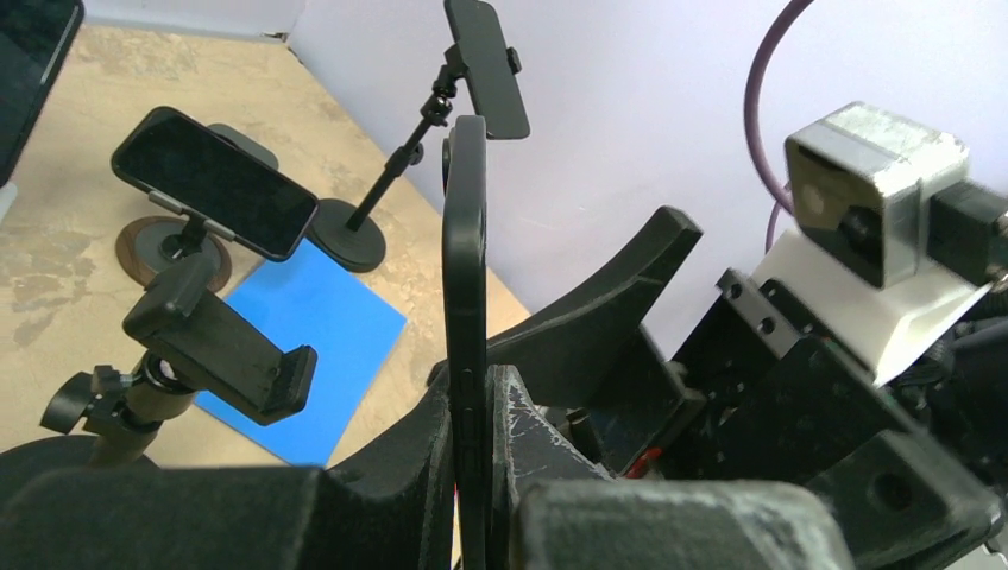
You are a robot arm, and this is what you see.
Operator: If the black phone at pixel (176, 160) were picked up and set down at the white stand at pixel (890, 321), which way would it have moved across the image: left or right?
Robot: right
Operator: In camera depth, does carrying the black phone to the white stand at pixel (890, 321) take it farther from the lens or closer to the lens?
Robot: closer
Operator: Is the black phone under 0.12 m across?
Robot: yes
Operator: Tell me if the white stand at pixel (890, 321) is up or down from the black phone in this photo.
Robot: down
